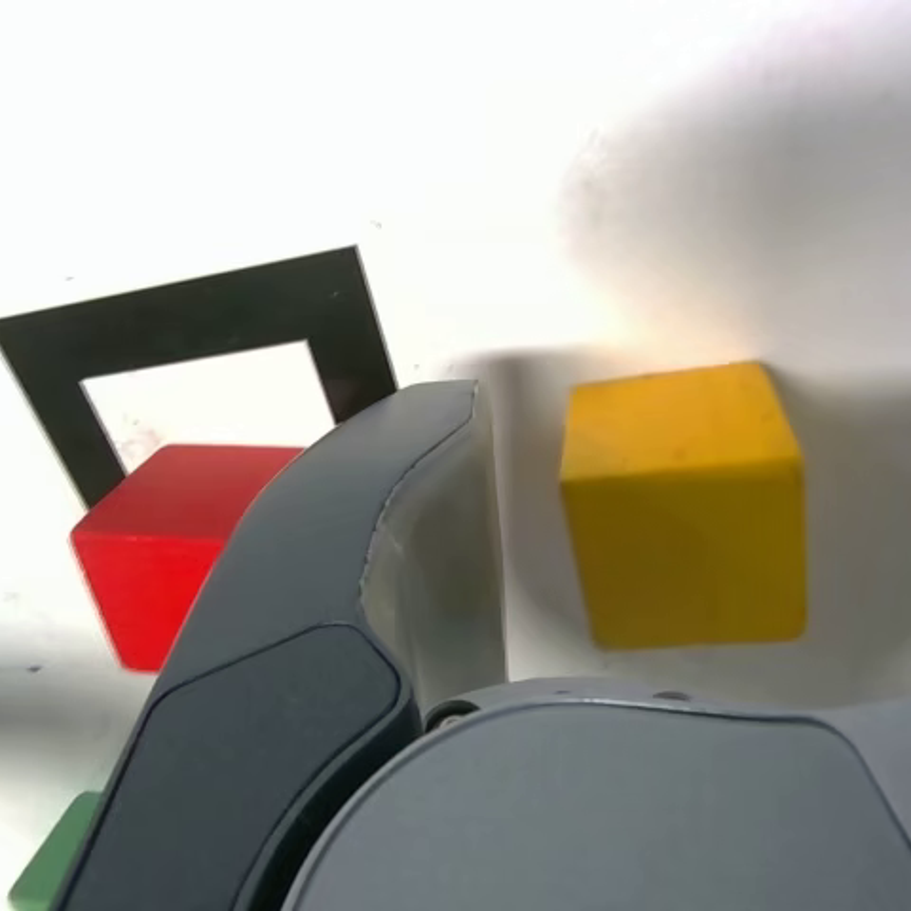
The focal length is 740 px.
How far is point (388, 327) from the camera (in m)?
0.163
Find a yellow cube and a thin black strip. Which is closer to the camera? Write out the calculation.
Yellow cube: pixel (682, 464), depth ≈ 12.0 cm
Thin black strip: pixel (310, 298), depth ≈ 16.2 cm
Compare the depths: 12.0 < 16.2
Closer: yellow cube
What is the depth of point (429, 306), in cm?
15.9
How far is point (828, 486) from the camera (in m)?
0.166
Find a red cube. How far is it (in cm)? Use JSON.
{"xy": [150, 541], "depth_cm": 15.1}
